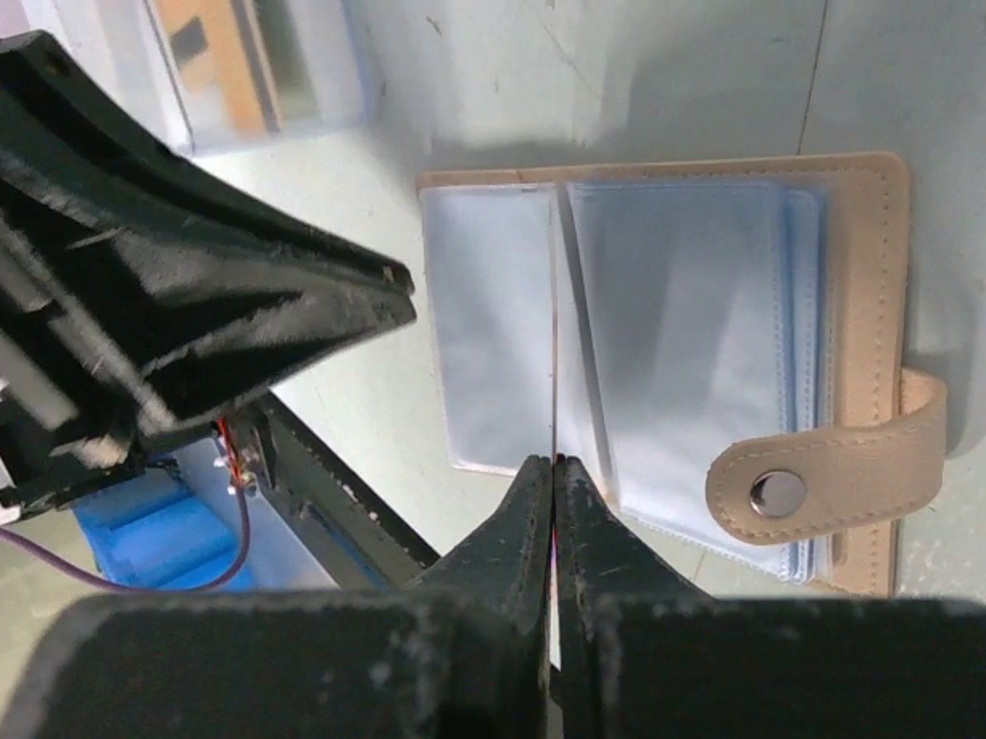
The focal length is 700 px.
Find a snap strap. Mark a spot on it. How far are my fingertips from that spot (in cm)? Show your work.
Where the fingertips would meet: at (554, 469), depth ~ 14.9 cm
Snap strap: at (819, 475), depth ~ 12.2 cm
Ahead = object depth - fingertip depth = 12.2 - 14.9 = -2.7 cm
Right of the fingertips ~ 4.7 cm
Down from the fingertips ~ -0.2 cm
Total distance = sqrt(ahead**2 + right**2 + down**2) = sqrt((-2.7)**2 + 4.7**2 + (-0.2)**2) = 5.4 cm
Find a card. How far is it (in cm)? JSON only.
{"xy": [556, 355], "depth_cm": 20.2}
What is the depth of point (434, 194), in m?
0.220
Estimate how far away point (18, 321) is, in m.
0.177
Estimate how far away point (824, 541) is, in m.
0.161
